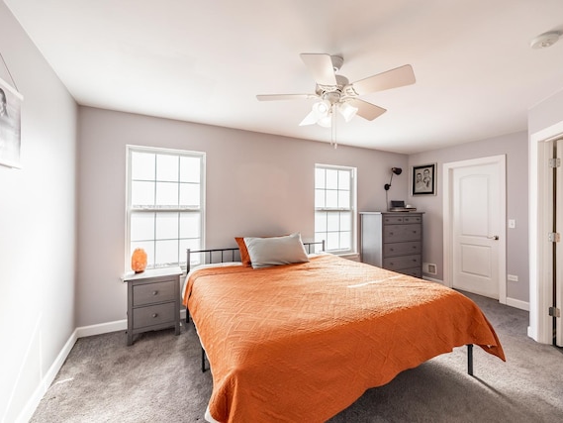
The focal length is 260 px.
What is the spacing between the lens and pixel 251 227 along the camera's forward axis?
3551 millimetres

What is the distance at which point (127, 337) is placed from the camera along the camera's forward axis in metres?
2.66

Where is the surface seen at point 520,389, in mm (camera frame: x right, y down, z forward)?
(1781, 1324, 1854)

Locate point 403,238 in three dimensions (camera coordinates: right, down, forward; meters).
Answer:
(2.03, 0.44, 4.20)

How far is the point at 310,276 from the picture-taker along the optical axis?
253 cm

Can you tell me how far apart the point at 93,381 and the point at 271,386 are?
1.75 m

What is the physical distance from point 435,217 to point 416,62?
333 cm

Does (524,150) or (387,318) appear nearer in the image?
(387,318)

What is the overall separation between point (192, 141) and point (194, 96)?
2.67ft

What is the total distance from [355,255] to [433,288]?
2367mm

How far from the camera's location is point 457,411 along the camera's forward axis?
167 centimetres

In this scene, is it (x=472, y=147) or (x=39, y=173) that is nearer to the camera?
(x=39, y=173)

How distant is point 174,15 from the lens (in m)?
1.49

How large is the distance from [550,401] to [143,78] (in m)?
3.94

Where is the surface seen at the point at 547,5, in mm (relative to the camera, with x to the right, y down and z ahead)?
(1425, -1101, 1332)

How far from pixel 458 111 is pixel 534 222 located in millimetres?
1401

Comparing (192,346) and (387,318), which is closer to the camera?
(387,318)

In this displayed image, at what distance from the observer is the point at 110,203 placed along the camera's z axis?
114 inches

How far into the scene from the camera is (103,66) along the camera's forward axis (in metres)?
2.06

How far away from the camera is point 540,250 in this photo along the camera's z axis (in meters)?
2.52

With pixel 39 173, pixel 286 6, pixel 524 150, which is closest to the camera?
pixel 286 6

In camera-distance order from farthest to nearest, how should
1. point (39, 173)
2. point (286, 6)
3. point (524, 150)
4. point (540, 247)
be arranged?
1. point (524, 150)
2. point (540, 247)
3. point (39, 173)
4. point (286, 6)

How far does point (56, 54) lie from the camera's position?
1.91 metres
